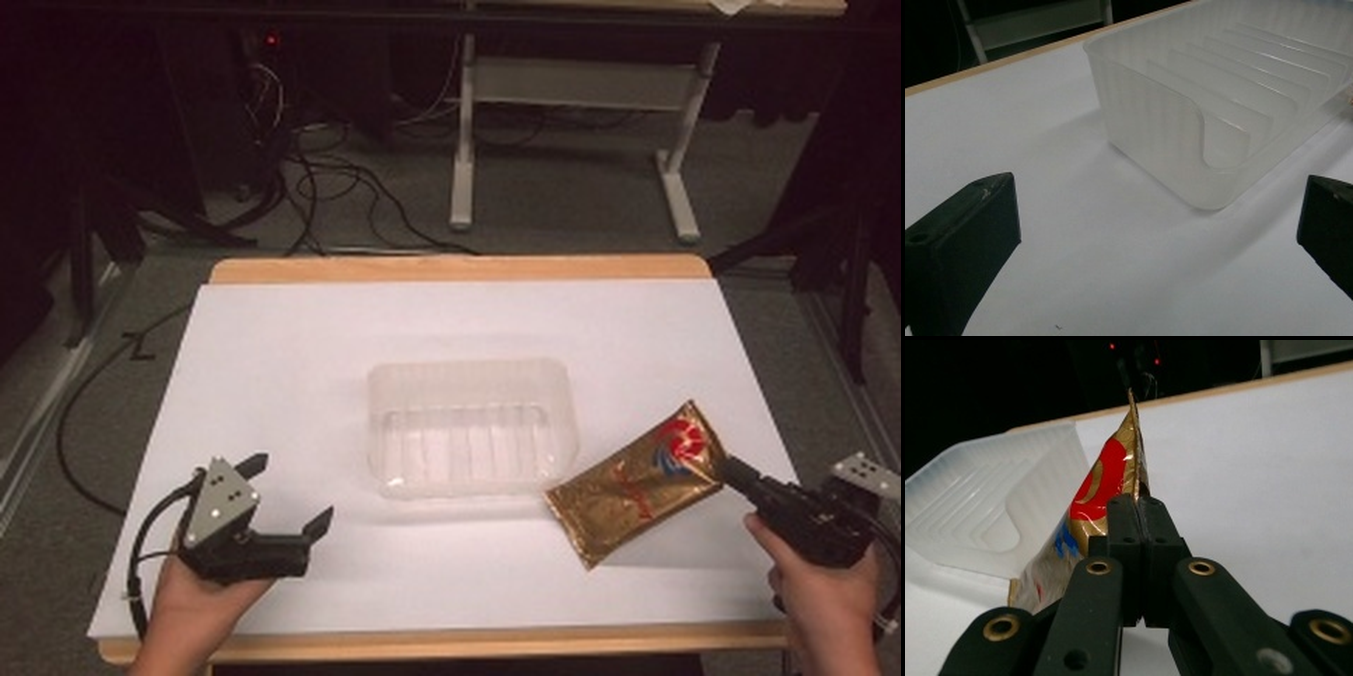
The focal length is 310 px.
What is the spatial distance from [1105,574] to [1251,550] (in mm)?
181

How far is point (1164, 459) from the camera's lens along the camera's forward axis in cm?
36.1

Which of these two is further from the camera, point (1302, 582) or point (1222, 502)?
point (1222, 502)

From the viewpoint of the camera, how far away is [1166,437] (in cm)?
40.2

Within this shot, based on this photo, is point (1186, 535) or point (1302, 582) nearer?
point (1302, 582)

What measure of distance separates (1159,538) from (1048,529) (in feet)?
0.652

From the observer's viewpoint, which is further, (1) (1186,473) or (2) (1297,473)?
(1) (1186,473)

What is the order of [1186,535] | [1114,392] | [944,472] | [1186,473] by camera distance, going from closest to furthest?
[1186,535] < [1186,473] < [944,472] < [1114,392]

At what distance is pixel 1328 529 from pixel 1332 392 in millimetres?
210

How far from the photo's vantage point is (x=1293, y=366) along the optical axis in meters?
1.505

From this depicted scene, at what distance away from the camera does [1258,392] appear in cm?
40.9

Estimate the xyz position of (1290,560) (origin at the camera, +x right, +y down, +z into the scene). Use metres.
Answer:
(0.106, 0.035, 0.209)

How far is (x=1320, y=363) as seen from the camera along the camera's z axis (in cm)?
145.3

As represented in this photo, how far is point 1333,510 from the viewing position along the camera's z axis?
0.747 ft

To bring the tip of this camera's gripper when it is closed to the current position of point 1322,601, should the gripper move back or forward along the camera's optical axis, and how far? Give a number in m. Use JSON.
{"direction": "forward", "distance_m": 0.070}

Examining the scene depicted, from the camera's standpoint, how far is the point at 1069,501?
288 mm

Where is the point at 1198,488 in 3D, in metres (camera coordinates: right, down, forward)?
(0.066, -0.018, 0.297)

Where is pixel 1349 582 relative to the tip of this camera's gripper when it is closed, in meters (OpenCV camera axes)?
(0.127, 0.037, 0.073)

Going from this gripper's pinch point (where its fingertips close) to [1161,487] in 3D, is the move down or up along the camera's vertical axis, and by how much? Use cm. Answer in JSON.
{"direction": "up", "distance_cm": 2.8}

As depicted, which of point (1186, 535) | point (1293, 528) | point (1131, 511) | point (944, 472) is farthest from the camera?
point (944, 472)

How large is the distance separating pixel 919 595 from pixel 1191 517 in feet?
1.001

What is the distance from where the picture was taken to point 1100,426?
0.515 metres

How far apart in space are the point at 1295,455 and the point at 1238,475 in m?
0.051

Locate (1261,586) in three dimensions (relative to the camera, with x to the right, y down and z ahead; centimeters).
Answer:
(8.4, 5.1, 20.1)

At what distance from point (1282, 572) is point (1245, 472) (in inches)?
4.60

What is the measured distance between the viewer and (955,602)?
0.291 meters

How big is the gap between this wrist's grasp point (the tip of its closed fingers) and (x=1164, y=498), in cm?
19.5
